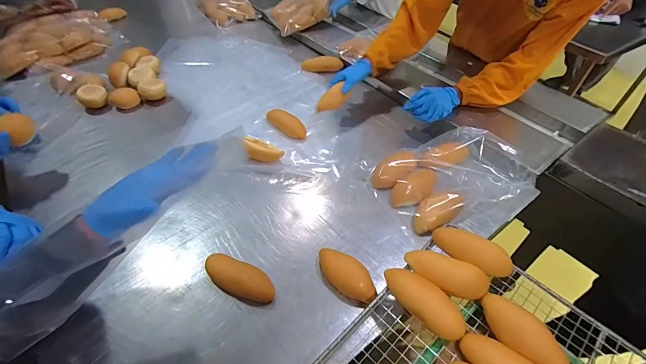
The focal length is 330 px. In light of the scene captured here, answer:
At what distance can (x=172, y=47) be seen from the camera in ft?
4.384

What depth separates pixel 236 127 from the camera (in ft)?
3.152

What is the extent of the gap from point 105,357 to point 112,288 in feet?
0.411

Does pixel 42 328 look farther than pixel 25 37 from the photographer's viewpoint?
No

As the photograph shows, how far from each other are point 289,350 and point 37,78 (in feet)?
3.979

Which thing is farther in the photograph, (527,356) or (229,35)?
(229,35)

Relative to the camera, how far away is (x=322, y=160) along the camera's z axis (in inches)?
34.12

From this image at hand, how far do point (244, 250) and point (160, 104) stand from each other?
0.650 metres

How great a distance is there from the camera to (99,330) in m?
0.575

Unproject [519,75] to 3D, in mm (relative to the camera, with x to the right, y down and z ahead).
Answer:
(545, -295, 908)

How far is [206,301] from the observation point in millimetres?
608

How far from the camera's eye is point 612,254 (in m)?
0.785

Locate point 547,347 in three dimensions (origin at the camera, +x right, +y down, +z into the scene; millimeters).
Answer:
(339, 250, 494)

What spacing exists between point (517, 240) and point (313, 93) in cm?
80.4

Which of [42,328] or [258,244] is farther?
[258,244]

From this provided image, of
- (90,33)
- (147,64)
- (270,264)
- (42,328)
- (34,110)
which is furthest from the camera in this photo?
(90,33)

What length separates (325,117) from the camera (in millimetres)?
1013

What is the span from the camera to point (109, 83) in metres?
1.045

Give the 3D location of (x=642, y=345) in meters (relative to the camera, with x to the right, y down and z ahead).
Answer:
(0.715, 0.365, 0.733)

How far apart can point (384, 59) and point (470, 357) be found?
827 mm

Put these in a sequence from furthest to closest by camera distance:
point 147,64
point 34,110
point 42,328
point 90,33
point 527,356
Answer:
point 90,33
point 147,64
point 34,110
point 527,356
point 42,328

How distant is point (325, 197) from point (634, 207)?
68.8 centimetres

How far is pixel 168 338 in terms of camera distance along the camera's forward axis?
56.6 cm
